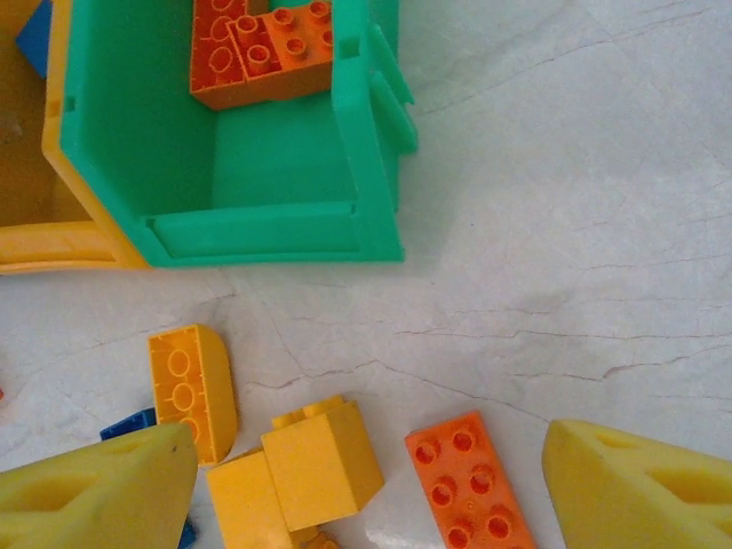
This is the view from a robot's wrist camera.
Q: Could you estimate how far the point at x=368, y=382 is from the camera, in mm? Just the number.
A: 200
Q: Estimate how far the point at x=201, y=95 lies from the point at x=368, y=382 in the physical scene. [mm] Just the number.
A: 159
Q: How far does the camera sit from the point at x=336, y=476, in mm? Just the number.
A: 168
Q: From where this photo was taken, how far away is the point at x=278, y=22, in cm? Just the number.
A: 19.0
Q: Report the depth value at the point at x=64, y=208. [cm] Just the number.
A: 27.1
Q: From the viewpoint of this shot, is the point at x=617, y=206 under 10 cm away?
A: no
